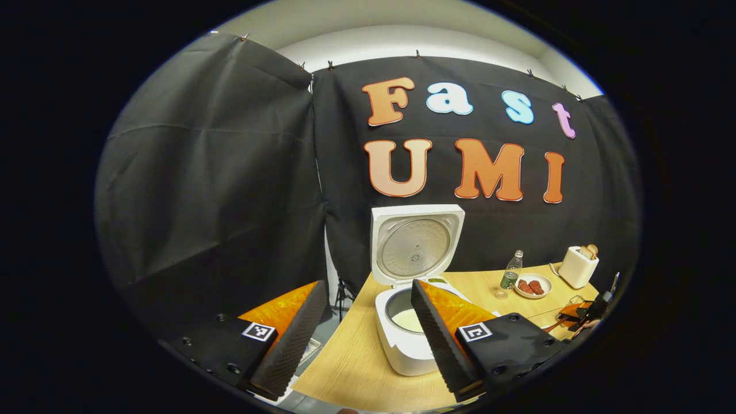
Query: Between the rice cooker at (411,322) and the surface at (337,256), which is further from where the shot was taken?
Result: the surface at (337,256)
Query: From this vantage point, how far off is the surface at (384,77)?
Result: 77.1cm
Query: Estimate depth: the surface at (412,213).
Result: 38.1cm
